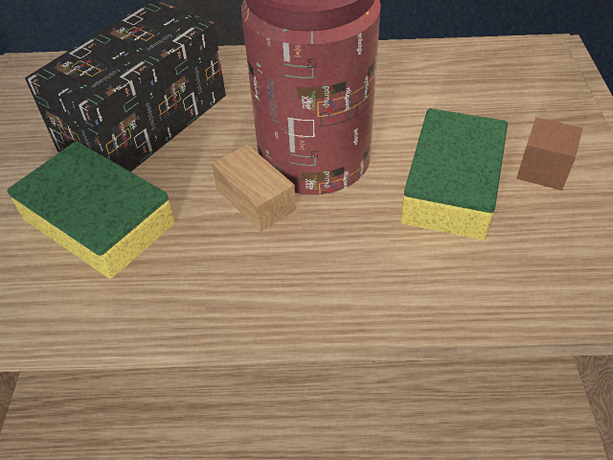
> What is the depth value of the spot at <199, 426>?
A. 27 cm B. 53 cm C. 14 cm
B
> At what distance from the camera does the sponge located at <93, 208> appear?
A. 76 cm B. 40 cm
B
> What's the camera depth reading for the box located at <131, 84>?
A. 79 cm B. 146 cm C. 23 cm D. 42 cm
D
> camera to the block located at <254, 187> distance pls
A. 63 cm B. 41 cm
B
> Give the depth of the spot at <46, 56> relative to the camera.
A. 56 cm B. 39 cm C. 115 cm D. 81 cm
A
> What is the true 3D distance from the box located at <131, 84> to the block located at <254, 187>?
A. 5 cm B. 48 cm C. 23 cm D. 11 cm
D
